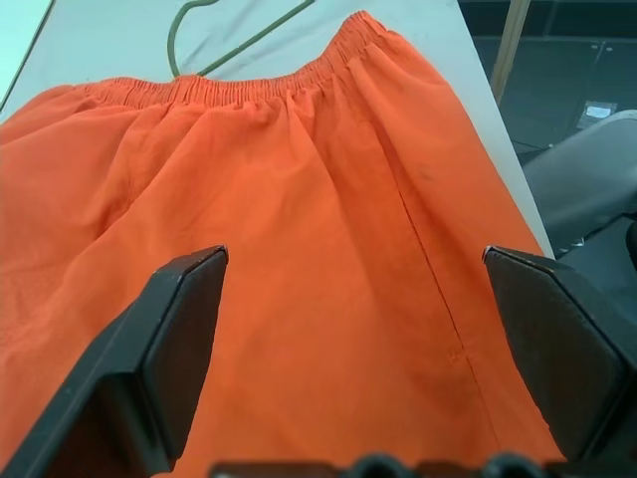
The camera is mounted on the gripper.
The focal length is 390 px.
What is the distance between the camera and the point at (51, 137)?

25.2 centimeters

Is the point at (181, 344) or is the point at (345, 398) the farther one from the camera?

the point at (345, 398)

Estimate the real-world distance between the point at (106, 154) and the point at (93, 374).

23.1 centimeters

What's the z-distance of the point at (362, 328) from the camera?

17.1 centimeters

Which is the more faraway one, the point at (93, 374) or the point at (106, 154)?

the point at (106, 154)

